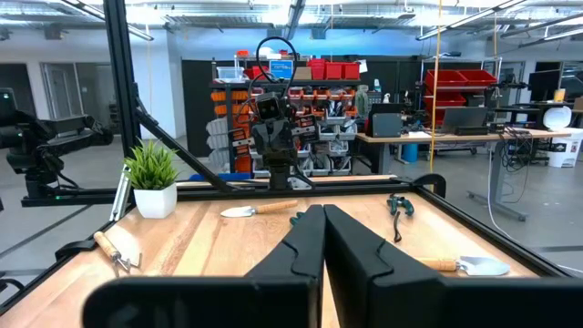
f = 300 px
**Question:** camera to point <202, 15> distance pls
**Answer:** about 14.5 feet

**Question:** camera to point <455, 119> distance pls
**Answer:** about 7.8 feet

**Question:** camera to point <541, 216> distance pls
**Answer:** about 8.5 feet

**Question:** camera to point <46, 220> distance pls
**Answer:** about 8.6 feet

